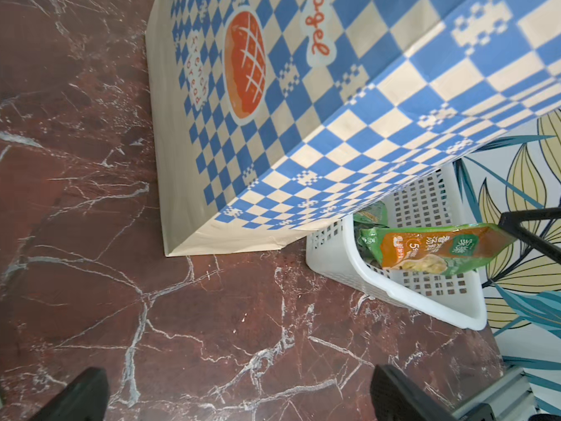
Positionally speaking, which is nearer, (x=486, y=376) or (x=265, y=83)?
(x=265, y=83)

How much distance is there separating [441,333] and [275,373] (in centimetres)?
36.7

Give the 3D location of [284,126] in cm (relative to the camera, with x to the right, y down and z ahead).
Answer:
(0.1, -3.8, 13.7)

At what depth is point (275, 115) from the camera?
140 mm

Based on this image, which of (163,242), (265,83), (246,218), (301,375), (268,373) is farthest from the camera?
(301,375)

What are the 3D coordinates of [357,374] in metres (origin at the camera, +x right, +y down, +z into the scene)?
(0.096, 0.198, 0.372)

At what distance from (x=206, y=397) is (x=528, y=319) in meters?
0.729

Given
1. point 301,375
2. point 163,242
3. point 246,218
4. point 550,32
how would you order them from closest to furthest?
point 550,32, point 246,218, point 163,242, point 301,375

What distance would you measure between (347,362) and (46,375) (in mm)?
326

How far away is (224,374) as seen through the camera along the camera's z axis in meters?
0.263

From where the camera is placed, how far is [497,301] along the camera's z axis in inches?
28.11

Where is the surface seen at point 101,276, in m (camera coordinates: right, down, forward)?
(-0.157, 0.054, 0.222)

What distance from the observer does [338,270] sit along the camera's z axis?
32.7 cm

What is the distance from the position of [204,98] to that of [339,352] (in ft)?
1.068

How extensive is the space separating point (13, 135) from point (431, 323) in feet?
2.062

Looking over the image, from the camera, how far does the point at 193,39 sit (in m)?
0.199

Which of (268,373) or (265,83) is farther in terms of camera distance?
(268,373)

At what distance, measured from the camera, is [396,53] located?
0.332ft

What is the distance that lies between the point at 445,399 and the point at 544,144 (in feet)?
1.748

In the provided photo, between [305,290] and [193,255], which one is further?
[305,290]

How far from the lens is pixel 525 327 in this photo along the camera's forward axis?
2.217 feet

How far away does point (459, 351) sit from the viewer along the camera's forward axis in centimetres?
54.7

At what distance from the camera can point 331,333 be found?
0.370 metres
